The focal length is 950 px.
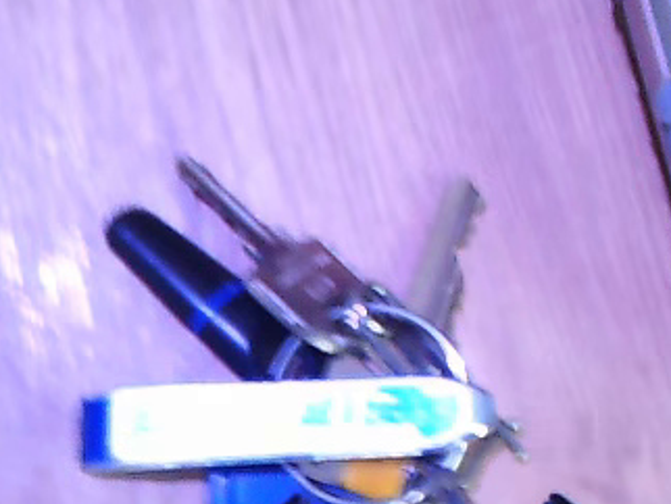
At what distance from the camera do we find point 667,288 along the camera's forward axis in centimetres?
16.7

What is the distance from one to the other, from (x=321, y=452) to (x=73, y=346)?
4.6cm

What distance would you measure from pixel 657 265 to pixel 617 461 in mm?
36

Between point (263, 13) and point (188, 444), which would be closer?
point (188, 444)

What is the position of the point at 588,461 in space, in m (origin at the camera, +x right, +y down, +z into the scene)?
(0.044, 0.036, 0.159)

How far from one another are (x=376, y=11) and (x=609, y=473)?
9.2 centimetres

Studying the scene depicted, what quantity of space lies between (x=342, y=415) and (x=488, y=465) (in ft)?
0.105

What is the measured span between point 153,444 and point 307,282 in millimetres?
35

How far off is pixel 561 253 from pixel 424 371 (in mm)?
35

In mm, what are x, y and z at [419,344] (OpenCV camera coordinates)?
(14, 15, 155)

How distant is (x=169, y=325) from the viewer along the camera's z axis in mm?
160

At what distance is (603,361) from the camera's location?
16.3cm

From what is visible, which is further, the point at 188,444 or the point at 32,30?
the point at 32,30

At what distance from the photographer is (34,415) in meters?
0.155

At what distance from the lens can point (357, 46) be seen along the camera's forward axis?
173 mm

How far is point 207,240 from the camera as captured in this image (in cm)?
16.3

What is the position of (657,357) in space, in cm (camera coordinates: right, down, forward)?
(5.7, 1.9, 16.4)

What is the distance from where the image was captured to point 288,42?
0.565ft

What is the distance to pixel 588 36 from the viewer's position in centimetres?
17.7

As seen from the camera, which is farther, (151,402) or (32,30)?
(32,30)

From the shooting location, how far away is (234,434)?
142 mm
